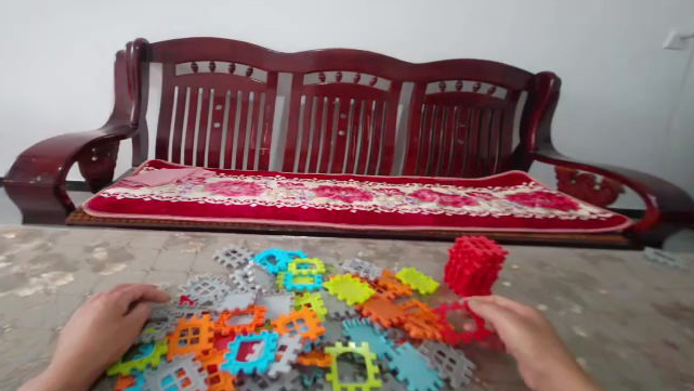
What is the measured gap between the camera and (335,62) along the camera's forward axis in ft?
4.068

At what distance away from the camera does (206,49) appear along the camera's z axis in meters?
1.105

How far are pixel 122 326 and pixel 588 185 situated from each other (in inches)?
57.75

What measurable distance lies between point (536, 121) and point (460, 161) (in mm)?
375

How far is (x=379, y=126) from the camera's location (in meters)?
1.388

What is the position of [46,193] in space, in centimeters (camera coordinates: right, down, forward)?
(-72.6, 0.0, 73.1)

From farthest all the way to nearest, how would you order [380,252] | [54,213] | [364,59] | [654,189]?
[364,59] → [654,189] → [54,213] → [380,252]

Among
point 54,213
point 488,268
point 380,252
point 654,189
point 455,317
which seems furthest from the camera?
point 654,189

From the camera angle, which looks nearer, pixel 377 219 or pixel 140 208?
pixel 140 208

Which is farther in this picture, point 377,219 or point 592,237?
point 592,237

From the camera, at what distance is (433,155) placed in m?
1.489

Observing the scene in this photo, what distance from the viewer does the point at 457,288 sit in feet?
1.868

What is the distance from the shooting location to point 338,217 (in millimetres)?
964

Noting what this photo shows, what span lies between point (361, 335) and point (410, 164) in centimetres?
112.6

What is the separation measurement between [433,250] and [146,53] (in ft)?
4.055

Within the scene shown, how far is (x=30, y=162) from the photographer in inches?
28.11

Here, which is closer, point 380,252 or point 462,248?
point 462,248

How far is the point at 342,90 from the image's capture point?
4.242ft

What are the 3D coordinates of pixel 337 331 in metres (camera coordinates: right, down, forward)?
(-0.016, 0.198, 0.432)

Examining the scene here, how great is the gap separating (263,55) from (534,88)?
113.1 centimetres

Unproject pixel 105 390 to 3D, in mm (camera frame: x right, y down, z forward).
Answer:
(-227, 239, 333)

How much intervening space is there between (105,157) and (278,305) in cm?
92.9

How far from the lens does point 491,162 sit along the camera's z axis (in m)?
1.565
